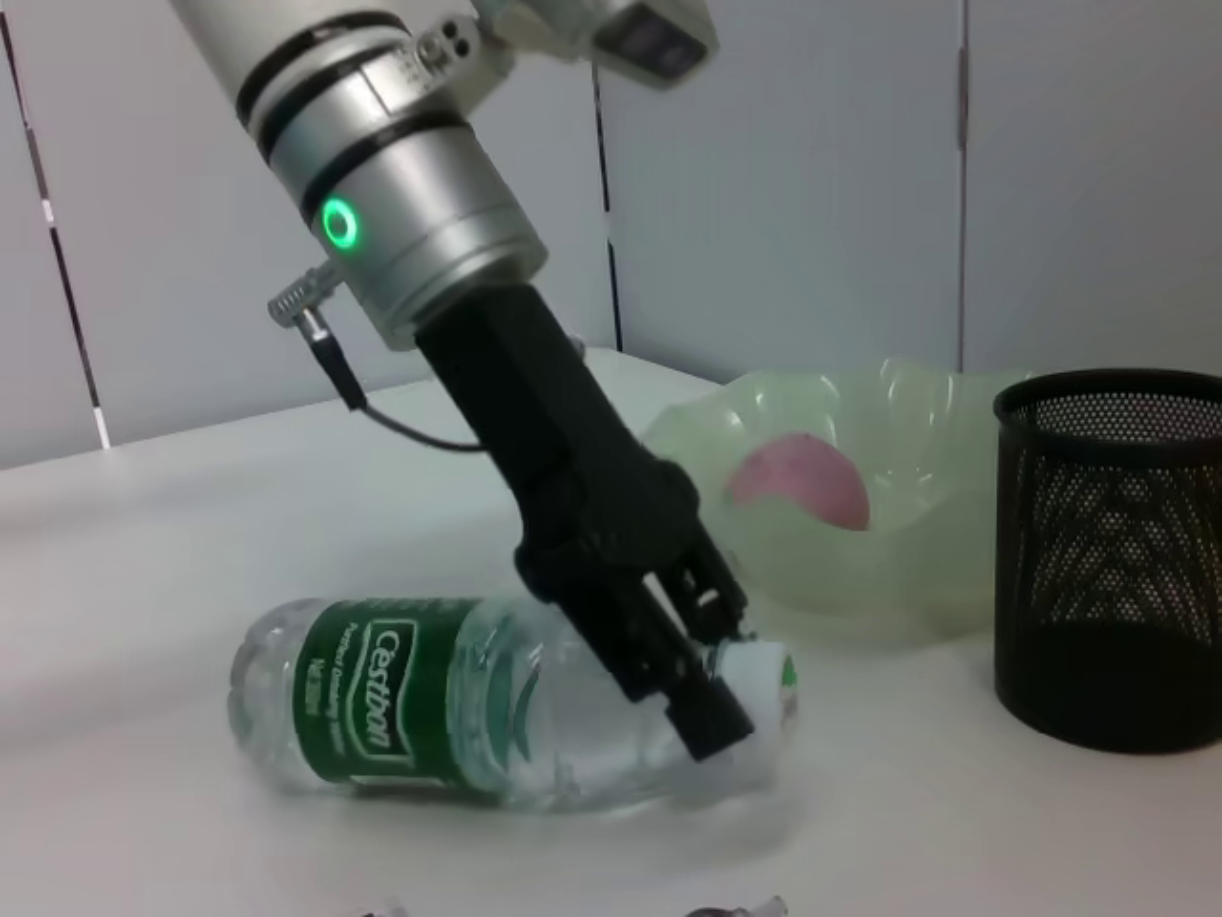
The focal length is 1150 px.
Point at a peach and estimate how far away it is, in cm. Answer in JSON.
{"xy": [802, 480], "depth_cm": 50.7}
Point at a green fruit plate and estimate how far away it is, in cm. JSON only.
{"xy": [898, 480], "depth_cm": 58.7}
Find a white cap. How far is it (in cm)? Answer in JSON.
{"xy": [768, 677], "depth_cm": 32.8}
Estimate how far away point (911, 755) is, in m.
0.377
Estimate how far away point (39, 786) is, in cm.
40.5
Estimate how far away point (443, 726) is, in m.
0.339
